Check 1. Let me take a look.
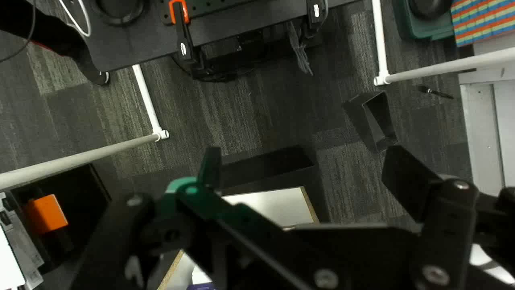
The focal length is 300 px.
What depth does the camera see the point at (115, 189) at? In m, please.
Looking through the camera, the point at (115, 189) is about 1.56 m away.

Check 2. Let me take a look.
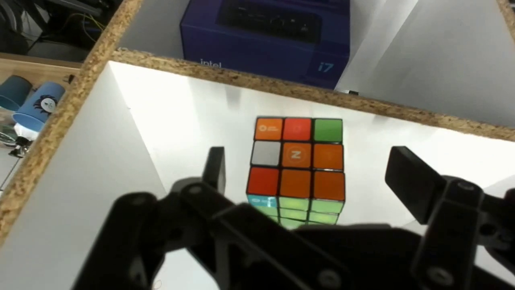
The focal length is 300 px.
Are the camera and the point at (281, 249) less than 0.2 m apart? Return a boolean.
True

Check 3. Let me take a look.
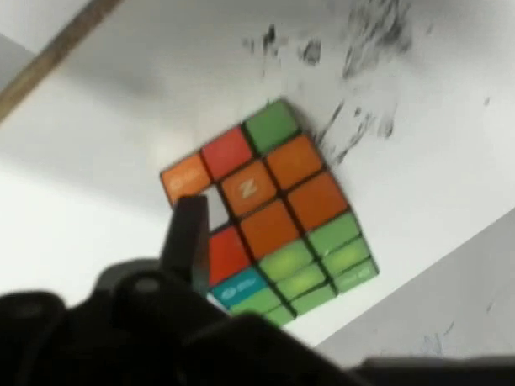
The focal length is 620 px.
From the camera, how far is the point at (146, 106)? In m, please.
From where the picture was taken, the point at (146, 106) is about 0.22 m away.

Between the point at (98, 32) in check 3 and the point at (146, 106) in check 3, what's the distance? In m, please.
From the point at (98, 32) in check 3 to the point at (146, 106) in check 3 it is 0.03 m.

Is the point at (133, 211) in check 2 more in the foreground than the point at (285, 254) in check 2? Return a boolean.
False

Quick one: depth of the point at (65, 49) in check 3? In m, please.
From the lens, the point at (65, 49) in check 3 is about 0.20 m away.

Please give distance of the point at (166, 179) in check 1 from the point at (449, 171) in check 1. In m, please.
Between the point at (166, 179) in check 1 and the point at (449, 171) in check 1, the distance is 1.45 m.

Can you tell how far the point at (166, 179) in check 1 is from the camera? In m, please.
The point at (166, 179) in check 1 has a depth from the camera of 1.54 m.

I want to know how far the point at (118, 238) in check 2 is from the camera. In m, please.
The distance from the camera to the point at (118, 238) in check 2 is 0.09 m.

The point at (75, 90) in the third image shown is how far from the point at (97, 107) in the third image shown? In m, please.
The estimated distance from the point at (75, 90) in the third image shown to the point at (97, 107) in the third image shown is 0.01 m.

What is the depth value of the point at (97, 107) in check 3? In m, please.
The z-distance from the camera to the point at (97, 107) in check 3 is 0.22 m.

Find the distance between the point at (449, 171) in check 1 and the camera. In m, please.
The point at (449, 171) in check 1 sits 1.49 m from the camera.

